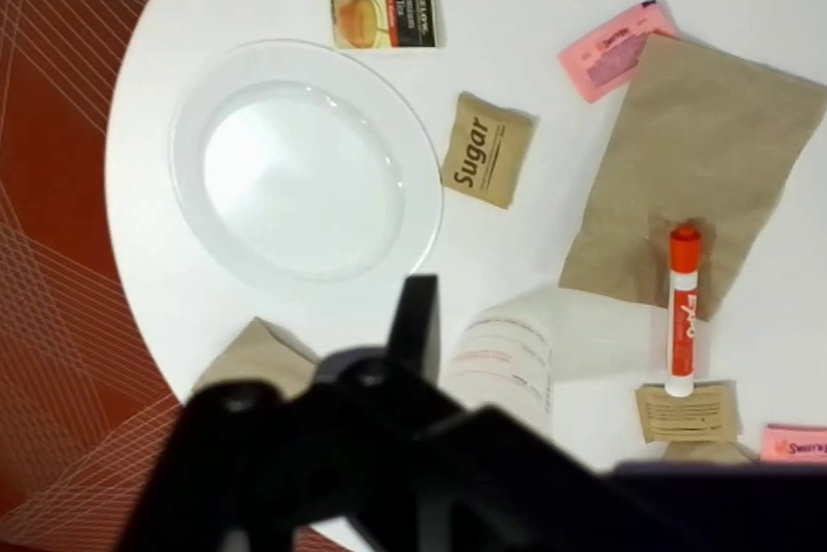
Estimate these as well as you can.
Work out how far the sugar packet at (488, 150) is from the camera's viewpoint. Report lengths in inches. Roughly 17.5 in
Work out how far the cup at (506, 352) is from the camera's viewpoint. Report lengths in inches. Roughly 17.5 in
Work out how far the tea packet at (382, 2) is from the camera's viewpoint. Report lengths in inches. Roughly 16.4 in
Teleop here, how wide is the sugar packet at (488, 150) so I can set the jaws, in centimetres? Roughly 4.6 cm
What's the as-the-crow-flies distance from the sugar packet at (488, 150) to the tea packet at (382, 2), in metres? Roughly 0.105 m
